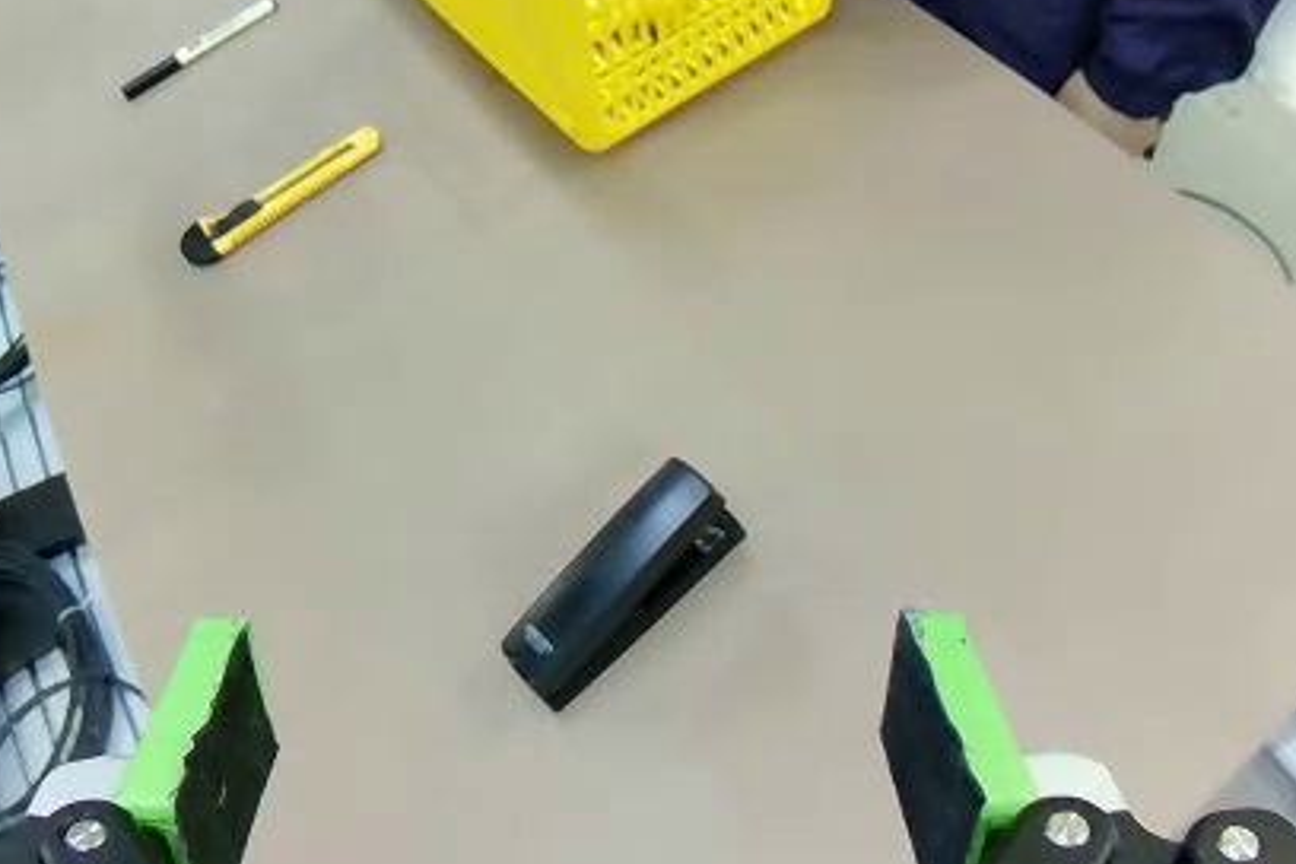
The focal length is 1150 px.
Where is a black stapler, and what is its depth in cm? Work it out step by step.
Pixel: (668, 538)
Endpoints: (521, 672), (714, 492)
Size in pixels = √((714 - 521)² + (672 - 492)²) = 264 px
Physical size ≈ 11.2 cm
Distance from the camera = focal length × physical size / size in pixels = 1150 × 11.2 / 264 = 48.8 cm
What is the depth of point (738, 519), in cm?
51.9
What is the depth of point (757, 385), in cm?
56.3
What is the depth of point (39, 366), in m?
0.680
